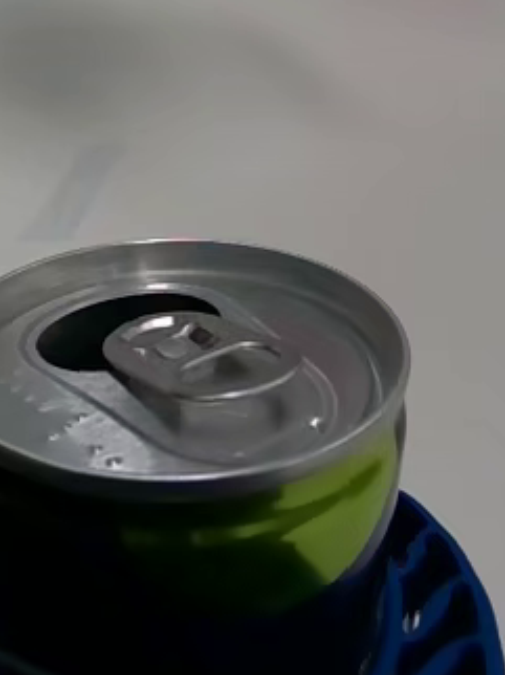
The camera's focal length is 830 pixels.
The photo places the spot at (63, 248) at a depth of 29.2 cm.
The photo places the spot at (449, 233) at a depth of 29.9 cm.
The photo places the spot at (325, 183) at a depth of 32.7 cm.
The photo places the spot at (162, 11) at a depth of 50.7 cm.
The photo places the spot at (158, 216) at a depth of 30.8 cm.
